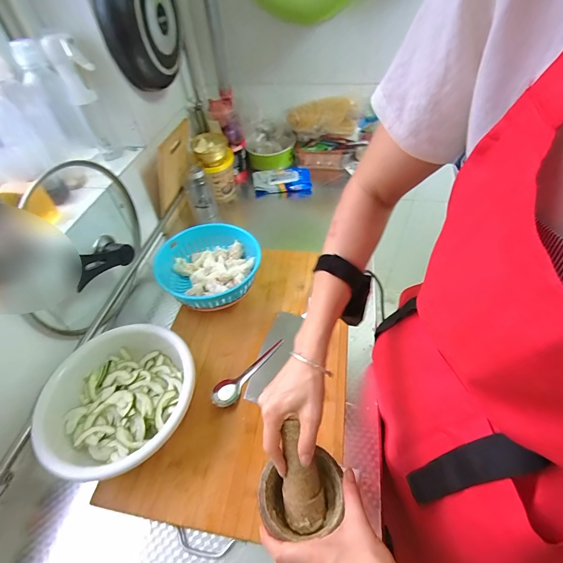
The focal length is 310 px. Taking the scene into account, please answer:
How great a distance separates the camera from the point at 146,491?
456mm

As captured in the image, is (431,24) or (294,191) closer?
(431,24)

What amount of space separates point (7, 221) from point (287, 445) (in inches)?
21.17

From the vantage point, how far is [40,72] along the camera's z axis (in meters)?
0.537

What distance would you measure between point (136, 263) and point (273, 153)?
0.571 meters

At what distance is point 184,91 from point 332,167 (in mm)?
495

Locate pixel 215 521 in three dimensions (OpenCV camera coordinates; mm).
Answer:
(-90, 330, 428)

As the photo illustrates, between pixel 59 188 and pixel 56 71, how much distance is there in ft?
0.677

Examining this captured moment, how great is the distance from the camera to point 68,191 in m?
0.618

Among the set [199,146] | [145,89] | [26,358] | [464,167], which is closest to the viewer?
[464,167]

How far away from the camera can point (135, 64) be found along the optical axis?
2.090 ft

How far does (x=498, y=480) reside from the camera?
257 mm

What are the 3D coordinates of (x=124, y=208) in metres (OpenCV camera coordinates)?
(-0.327, -0.152, 0.648)

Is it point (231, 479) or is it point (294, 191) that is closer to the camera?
point (231, 479)

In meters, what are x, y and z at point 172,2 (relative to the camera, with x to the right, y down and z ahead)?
(-0.237, -0.604, 0.675)

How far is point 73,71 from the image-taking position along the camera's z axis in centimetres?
57.8

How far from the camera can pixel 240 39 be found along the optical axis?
1.010 meters

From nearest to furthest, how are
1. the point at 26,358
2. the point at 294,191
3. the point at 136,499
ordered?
the point at 136,499 < the point at 26,358 < the point at 294,191

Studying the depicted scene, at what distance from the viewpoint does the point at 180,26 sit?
736 mm

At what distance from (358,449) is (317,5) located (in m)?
1.238

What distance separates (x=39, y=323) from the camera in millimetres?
525

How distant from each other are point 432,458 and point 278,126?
97.8 centimetres
